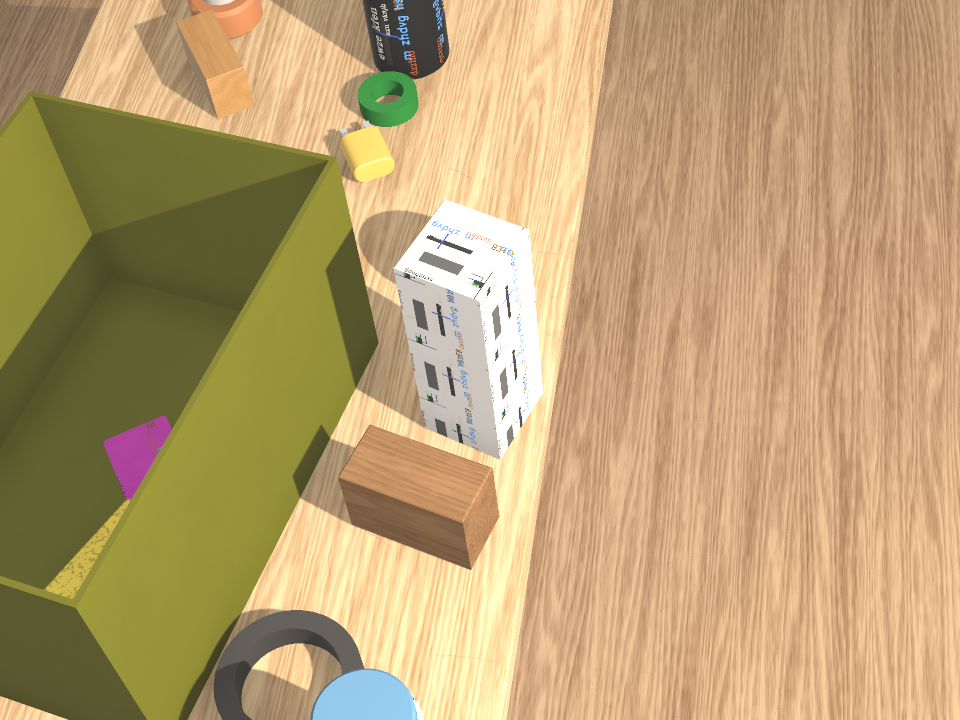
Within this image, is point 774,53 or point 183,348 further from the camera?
point 774,53

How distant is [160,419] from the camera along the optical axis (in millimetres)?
1216

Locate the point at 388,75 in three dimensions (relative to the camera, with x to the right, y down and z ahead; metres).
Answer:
(-0.087, -0.271, 1.420)

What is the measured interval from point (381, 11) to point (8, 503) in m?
0.553

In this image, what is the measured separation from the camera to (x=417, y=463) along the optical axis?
1.089 metres

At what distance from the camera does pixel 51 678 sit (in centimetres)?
100.1

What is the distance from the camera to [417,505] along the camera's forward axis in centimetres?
106.9

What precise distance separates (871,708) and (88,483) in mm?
1012

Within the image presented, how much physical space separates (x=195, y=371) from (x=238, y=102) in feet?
1.030

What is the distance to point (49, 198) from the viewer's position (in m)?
1.196

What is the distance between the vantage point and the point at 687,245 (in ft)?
7.258

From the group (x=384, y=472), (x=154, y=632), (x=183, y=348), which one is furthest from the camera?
(x=183, y=348)

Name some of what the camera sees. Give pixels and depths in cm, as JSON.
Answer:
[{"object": "block", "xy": [420, 496], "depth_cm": 107.2}, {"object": "charger", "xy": [366, 153], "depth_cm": 135.4}]

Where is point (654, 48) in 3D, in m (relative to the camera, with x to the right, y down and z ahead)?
(0.290, -0.517, 2.476)

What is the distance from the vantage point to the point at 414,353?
111.1cm

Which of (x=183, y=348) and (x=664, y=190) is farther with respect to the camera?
(x=664, y=190)

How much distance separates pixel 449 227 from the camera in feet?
3.457

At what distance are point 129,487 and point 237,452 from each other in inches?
7.32
